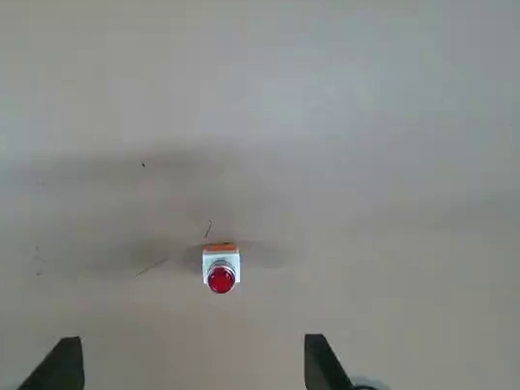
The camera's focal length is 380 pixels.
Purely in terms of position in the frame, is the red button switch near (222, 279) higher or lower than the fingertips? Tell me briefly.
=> The red button switch near (222, 279) is higher in the frame.
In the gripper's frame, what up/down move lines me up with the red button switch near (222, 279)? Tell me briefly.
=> It's 3.3 cm down.
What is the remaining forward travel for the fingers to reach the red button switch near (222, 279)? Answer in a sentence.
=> The gripper's remaining advance to be level with the red button switch near (222, 279) is 18.2 cm.
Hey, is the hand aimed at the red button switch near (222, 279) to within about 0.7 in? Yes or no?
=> No
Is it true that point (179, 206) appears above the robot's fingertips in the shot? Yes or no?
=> Yes.
